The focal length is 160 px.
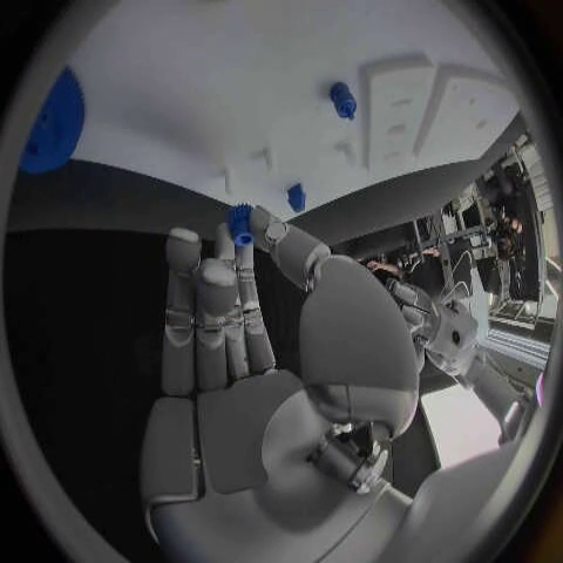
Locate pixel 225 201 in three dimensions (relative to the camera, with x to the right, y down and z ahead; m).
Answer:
(-0.061, -0.075, 0.172)

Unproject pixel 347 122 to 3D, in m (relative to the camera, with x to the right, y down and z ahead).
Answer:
(0.056, -0.101, 0.094)

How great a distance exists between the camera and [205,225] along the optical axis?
0.227 m

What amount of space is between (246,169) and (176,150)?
0.211 ft

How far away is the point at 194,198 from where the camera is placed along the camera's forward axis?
0.155 metres

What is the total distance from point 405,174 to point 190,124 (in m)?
0.264

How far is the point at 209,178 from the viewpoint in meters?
0.128

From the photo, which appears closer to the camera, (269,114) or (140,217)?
(269,114)

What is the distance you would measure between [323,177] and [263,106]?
111mm

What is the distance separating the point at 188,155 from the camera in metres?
0.095

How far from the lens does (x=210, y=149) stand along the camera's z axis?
98 mm

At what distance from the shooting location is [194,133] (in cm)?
8.0

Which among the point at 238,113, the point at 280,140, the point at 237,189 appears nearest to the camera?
the point at 238,113

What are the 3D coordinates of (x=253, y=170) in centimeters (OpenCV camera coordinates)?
(-2.2, -8.4, 13.5)

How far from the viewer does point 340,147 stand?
0.400 ft

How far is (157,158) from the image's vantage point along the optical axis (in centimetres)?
8.4

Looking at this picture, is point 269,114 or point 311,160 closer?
point 269,114

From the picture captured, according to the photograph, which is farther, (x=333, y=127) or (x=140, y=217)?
(x=140, y=217)

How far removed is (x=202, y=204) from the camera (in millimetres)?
171

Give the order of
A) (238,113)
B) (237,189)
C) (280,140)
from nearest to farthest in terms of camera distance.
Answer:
(238,113) < (280,140) < (237,189)

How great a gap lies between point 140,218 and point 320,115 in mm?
212

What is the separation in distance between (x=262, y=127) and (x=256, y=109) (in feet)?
0.048

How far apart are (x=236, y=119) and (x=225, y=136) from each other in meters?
0.015
